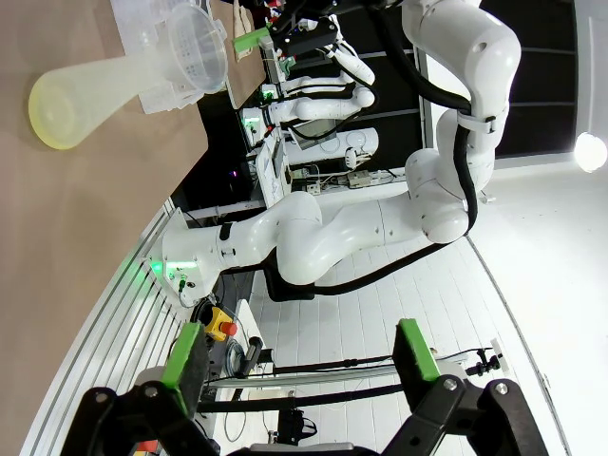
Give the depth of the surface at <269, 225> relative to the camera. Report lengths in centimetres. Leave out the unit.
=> 80.3
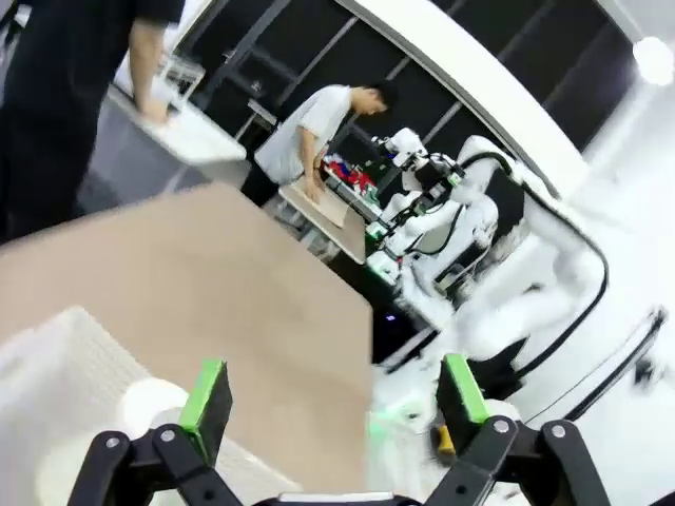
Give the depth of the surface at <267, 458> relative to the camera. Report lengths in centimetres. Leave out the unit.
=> 43.1
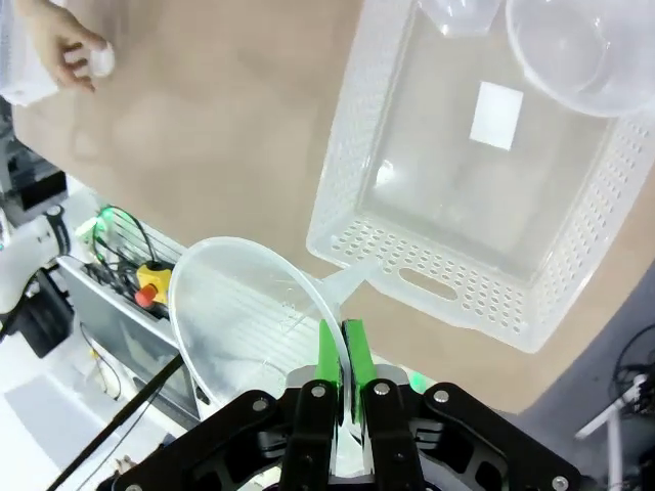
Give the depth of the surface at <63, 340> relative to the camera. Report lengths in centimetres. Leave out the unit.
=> 214.0
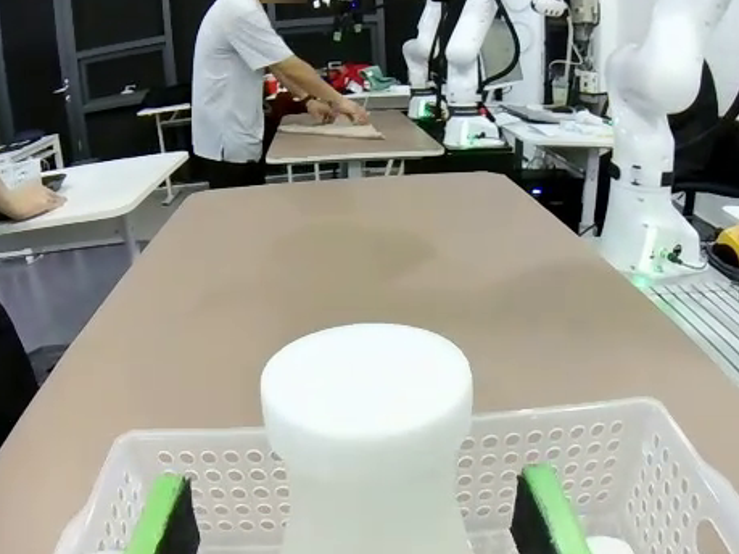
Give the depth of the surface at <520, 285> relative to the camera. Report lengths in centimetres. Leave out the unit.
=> 61.3
